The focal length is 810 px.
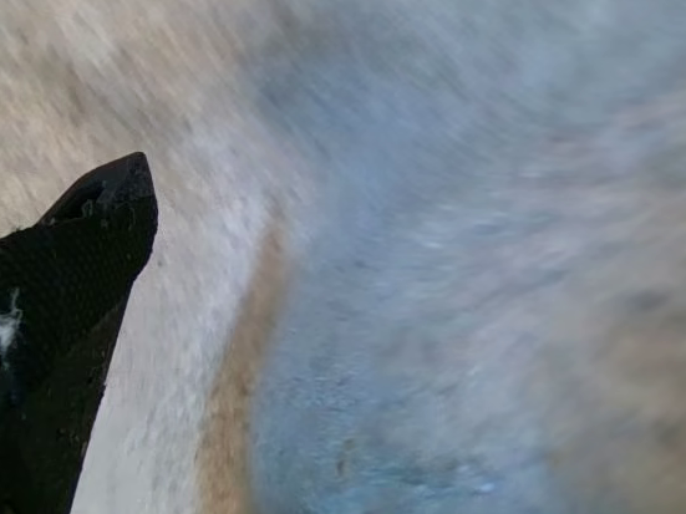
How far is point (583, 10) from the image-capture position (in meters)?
0.12

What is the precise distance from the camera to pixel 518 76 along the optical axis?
13.5 centimetres

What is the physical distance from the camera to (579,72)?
5.13 inches

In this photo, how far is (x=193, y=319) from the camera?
226 mm
